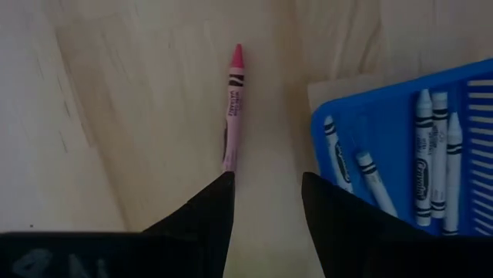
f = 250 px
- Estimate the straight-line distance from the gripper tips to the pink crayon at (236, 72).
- roughly 6.8 cm
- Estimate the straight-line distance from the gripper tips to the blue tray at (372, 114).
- roughly 8.6 cm
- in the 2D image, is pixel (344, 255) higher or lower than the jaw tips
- lower
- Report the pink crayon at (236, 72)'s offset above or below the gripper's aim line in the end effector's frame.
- up: 4.4 cm
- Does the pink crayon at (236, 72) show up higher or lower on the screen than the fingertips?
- higher
